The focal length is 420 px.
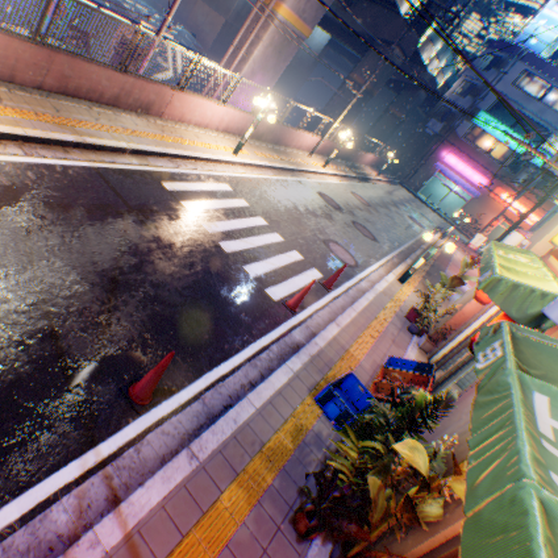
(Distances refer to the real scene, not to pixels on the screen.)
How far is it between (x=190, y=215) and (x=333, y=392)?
16.7ft

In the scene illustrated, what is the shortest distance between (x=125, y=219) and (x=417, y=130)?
148 ft

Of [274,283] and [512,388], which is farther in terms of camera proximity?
[274,283]

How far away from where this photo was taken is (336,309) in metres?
10.9

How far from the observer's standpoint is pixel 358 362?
9.16 metres

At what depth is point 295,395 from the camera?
6.97m

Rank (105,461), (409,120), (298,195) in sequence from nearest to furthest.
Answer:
(105,461) < (298,195) < (409,120)

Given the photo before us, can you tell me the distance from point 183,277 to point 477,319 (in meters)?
7.38

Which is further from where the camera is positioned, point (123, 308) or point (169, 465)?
point (123, 308)

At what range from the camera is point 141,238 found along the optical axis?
7656 mm

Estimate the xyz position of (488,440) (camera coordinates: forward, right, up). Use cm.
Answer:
(246, 106, -81)

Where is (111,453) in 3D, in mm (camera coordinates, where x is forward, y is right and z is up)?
(4515, -1799, -1819)

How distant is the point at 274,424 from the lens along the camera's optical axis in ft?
20.3

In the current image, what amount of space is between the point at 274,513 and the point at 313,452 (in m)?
1.32

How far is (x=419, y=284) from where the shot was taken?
17.1 meters

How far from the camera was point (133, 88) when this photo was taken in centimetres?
1088

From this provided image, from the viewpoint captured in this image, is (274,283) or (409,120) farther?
(409,120)

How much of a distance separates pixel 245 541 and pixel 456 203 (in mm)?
48111

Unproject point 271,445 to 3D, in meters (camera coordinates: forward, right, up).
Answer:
(5.86, -0.14, -2.14)

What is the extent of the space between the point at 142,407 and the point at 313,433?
8.80 feet

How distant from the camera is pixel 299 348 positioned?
8462mm

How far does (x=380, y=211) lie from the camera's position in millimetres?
25821

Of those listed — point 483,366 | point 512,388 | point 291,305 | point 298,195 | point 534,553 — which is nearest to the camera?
point 534,553
